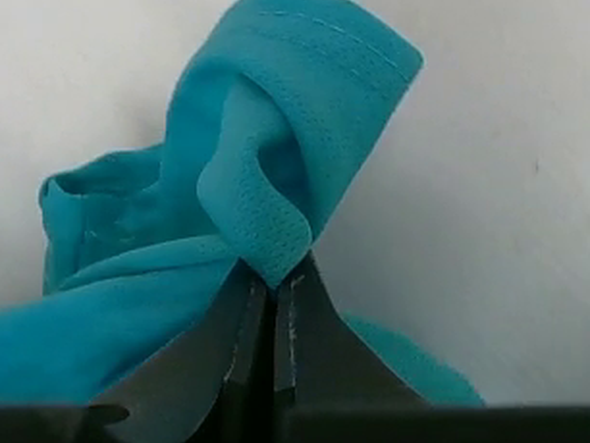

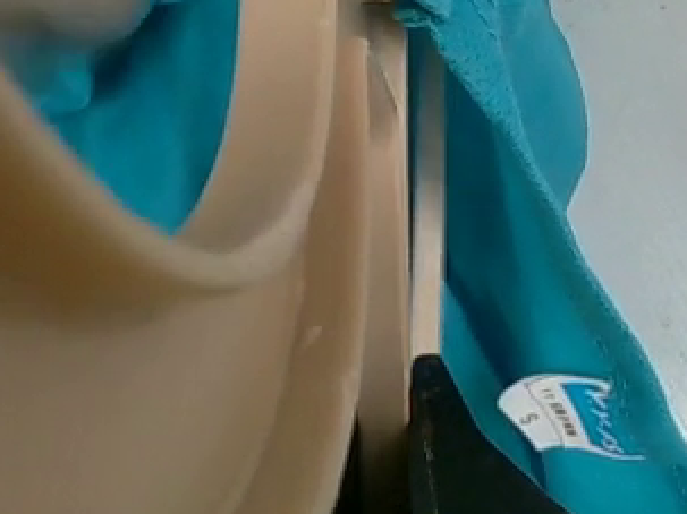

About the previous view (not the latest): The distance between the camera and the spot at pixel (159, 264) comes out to 17.2 centimetres.
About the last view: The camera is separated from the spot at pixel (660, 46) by 27.2 centimetres.
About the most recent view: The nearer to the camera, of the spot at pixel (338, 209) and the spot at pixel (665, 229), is the spot at pixel (338, 209).
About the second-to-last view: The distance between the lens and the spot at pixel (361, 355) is 9.4 centimetres.
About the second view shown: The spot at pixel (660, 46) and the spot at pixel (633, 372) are 10.4 centimetres apart.
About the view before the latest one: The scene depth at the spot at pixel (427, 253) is 23.1 centimetres.
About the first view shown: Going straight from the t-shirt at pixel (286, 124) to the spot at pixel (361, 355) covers 5.6 centimetres.
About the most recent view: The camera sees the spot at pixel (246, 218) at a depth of 8.8 centimetres.
